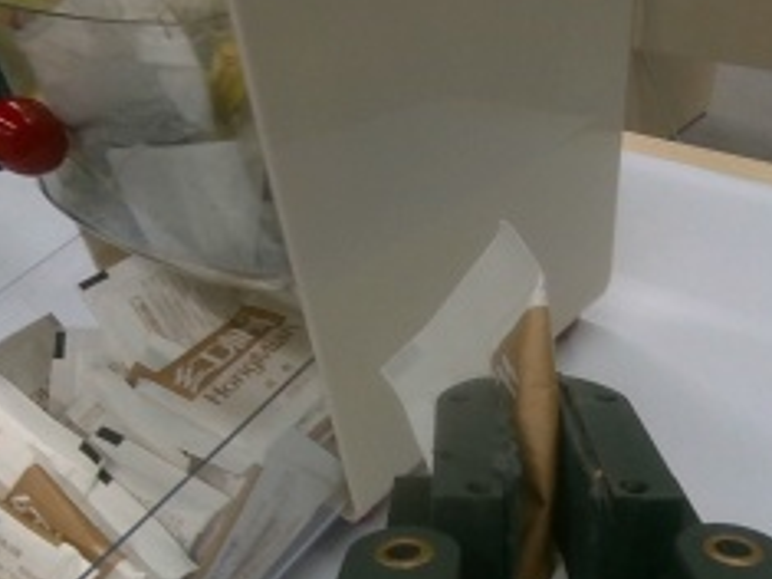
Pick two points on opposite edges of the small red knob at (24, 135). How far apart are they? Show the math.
Actual size ≈ 1.6 cm
Opposite edges: (24, 100), (24, 172)
Size in pixels = 172 - 100 = 72 px
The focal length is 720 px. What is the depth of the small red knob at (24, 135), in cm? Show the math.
Distance from the camera = focal length × actual size / size in pixels = 720 × 1.6 / 72 = 16.0 cm
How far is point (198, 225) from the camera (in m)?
0.16
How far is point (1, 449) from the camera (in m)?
0.20
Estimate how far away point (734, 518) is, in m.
0.23
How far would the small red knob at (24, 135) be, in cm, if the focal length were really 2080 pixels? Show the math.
Distance from the camera = focal length × actual size / size in pixels = 2080 × 1.6 / 72 = 46.2 cm
